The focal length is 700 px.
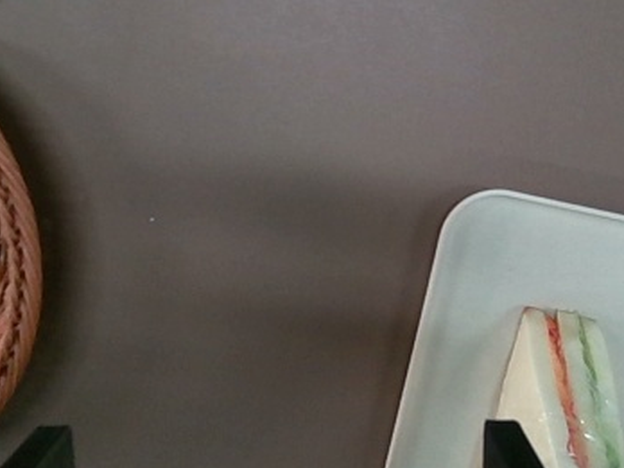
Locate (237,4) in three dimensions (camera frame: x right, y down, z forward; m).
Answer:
(-0.043, -0.134, 0.398)

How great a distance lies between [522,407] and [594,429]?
4.1cm

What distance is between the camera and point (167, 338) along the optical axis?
44.5 cm

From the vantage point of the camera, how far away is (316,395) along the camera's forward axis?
44.6cm

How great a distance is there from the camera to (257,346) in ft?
1.450

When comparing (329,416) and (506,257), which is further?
(329,416)

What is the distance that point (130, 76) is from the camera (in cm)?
41.2

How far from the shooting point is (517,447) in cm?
13.5

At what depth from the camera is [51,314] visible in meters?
0.446

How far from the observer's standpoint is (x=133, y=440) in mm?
462

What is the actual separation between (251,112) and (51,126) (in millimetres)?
123

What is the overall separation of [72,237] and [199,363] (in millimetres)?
111

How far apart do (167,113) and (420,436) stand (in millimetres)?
253

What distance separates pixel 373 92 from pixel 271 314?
0.150 metres

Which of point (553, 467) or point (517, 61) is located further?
point (517, 61)

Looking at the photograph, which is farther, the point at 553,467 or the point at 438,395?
the point at 438,395

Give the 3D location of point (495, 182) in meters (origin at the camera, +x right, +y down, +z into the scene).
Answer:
(0.109, -0.031, 0.409)

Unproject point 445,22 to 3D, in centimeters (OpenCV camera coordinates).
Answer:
(7.7, -12.2, 39.2)

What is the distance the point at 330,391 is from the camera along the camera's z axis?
44.5 cm

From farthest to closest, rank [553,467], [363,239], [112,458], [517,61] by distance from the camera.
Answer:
1. [112,458]
2. [363,239]
3. [517,61]
4. [553,467]

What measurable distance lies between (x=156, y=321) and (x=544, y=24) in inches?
11.59

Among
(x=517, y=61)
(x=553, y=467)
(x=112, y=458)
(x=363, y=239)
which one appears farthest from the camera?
(x=112, y=458)

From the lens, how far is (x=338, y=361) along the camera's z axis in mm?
440
